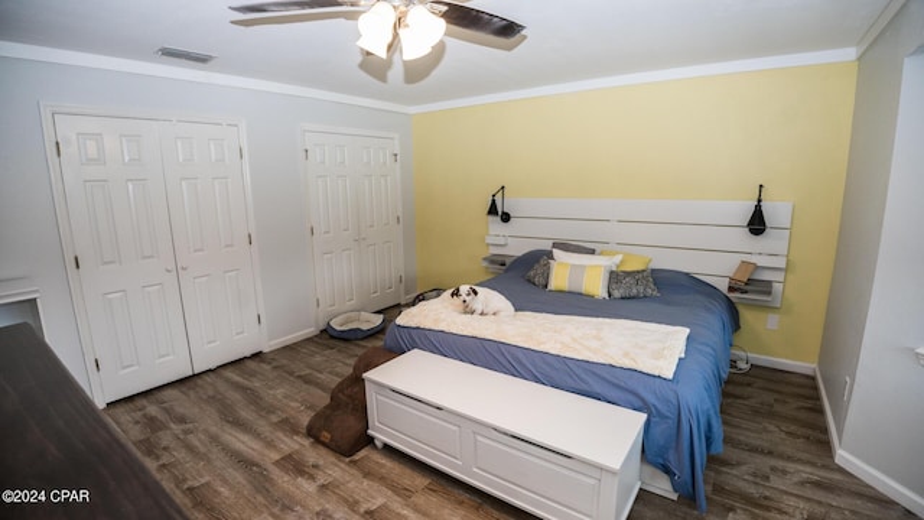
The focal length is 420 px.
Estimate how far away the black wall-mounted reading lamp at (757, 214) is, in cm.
316.4
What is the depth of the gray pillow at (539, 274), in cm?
361.5
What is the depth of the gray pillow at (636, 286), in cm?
319.9
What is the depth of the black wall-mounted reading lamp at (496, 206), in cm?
443.4
